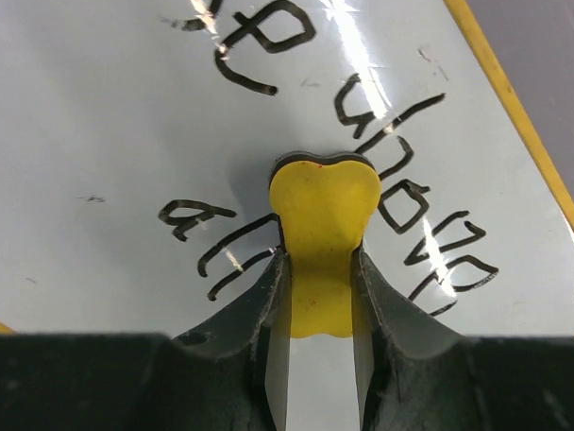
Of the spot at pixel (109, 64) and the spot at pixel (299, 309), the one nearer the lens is the spot at pixel (109, 64).
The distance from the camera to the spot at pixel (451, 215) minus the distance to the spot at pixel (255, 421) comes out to 9 cm.
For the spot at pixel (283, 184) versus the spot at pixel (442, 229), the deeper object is the spot at pixel (442, 229).
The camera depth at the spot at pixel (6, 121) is 13 cm.
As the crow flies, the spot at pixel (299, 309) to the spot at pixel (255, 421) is 8 cm.
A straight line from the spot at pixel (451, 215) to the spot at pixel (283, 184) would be 7 cm long.
